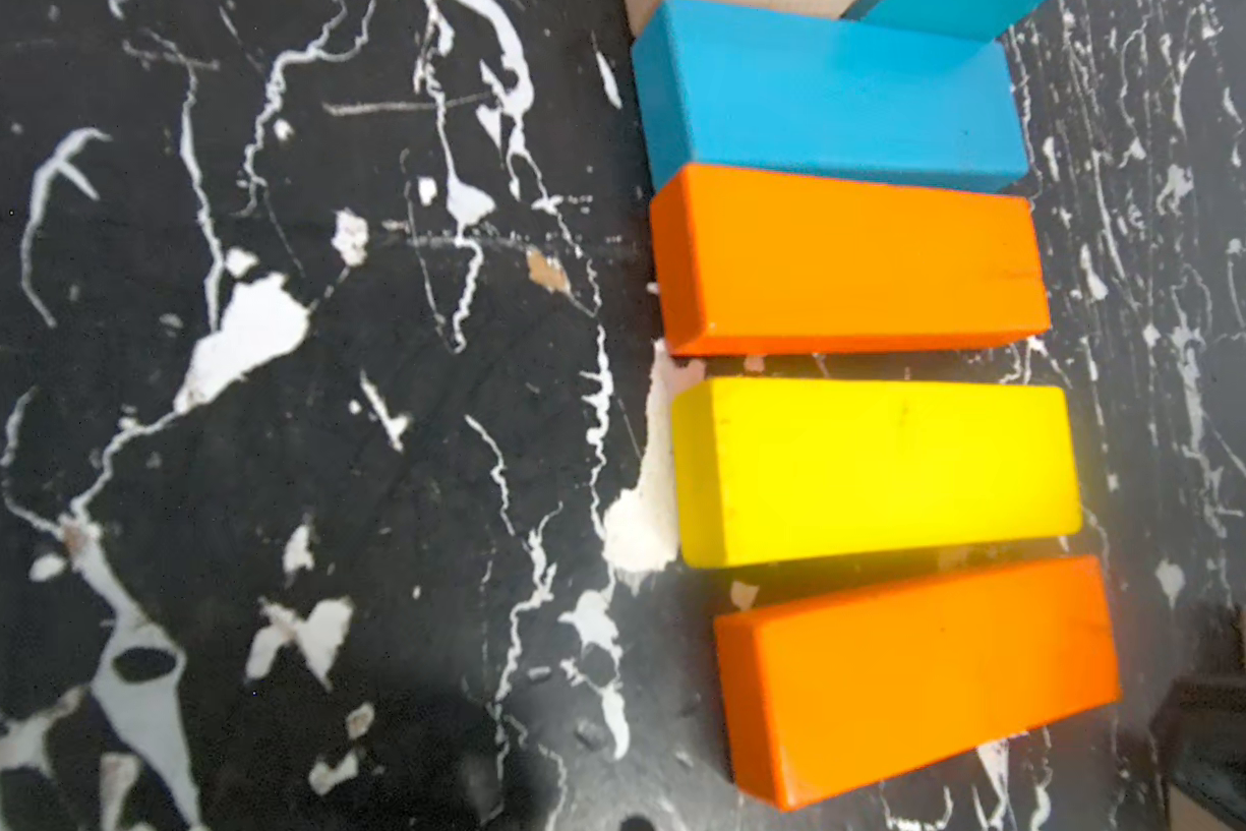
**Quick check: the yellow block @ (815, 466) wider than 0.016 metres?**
Yes

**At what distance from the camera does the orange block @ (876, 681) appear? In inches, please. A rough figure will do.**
5

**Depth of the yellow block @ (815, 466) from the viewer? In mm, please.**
116

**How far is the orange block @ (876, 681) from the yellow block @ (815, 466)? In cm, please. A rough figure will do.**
4

